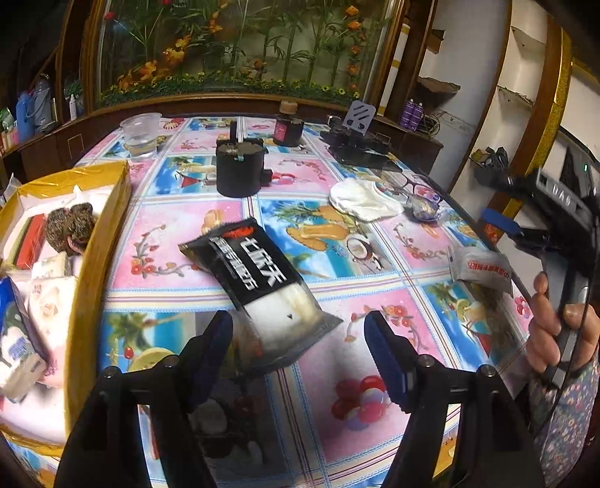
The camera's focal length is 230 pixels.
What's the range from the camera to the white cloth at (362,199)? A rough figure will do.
Around 0.29 m

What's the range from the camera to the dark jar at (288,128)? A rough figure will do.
Around 0.41 m

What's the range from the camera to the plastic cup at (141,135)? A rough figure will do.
Around 0.28 m

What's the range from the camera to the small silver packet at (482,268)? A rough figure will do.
Around 0.24 m

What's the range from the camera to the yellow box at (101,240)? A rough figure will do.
Around 0.15 m

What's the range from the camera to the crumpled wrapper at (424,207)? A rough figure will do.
Around 0.29 m

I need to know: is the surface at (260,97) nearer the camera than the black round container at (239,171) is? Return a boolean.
False

